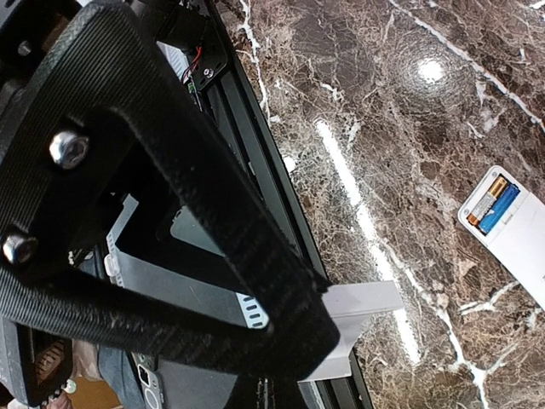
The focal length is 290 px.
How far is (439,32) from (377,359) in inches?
12.06

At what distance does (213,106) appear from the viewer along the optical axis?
374mm

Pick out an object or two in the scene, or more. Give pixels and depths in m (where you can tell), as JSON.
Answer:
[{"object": "remote control", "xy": [515, 243], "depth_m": 0.156}, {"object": "small flat white cover", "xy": [370, 300]}, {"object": "black rail", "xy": [272, 170], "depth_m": 0.314}]

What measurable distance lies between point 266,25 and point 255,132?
0.141 m

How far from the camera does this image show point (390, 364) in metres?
0.229

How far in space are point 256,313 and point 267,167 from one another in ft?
0.554

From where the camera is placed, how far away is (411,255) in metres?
0.223

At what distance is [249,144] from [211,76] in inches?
4.72

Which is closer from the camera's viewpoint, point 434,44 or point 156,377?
point 434,44

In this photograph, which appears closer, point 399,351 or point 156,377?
point 399,351

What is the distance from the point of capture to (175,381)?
1.486 feet

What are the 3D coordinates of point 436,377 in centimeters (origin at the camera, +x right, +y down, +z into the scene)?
(15.5, 15.6, 20.0)

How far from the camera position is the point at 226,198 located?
5.1 centimetres

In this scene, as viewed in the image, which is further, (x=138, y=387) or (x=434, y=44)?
(x=138, y=387)

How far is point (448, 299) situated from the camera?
0.201m

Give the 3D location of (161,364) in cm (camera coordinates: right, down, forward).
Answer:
(-19.8, 30.5, 48.0)

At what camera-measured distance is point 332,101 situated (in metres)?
0.268

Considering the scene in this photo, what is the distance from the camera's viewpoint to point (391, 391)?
22.6 centimetres
